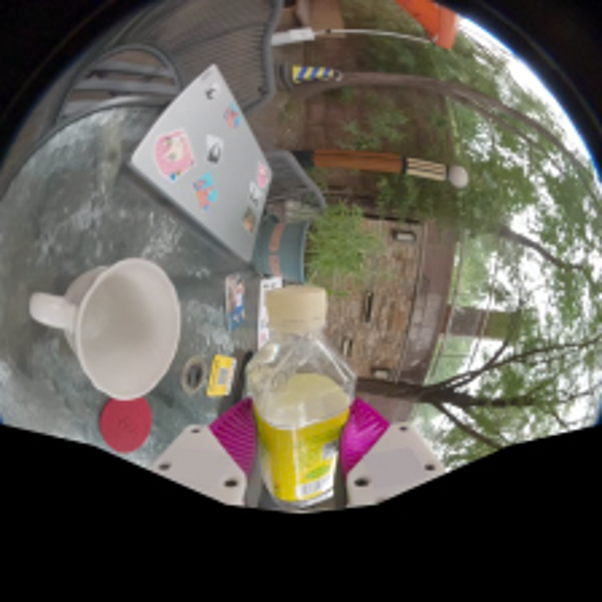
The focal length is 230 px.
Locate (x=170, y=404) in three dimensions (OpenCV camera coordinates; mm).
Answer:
(-198, 158, 286)

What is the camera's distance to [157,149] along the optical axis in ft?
0.556

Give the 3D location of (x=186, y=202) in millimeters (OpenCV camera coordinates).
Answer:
(-142, -119, 246)

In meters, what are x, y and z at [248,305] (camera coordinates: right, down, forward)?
(-0.118, 0.012, 0.505)

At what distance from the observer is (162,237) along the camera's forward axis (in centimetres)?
24.1

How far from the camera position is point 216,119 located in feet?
0.778

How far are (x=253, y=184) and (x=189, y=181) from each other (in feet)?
0.579

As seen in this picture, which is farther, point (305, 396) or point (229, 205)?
point (229, 205)

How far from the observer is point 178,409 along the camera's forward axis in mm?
304

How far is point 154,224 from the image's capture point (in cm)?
22.3

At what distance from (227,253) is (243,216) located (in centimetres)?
7.2

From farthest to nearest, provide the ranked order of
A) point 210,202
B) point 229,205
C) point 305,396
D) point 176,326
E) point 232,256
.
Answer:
point 232,256
point 229,205
point 210,202
point 176,326
point 305,396

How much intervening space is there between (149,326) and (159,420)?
201 mm

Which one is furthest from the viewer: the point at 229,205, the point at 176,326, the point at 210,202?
the point at 229,205

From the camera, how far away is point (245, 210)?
0.389m

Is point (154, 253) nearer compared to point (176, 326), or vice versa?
point (176, 326)

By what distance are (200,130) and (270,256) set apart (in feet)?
0.968

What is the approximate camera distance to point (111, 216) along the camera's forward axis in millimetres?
159

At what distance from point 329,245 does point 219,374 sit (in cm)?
33.2

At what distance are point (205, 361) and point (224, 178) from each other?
0.984 ft

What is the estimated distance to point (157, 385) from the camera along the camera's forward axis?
10.17 inches

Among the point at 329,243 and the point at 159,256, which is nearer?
the point at 159,256

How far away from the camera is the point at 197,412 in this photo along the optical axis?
355 mm
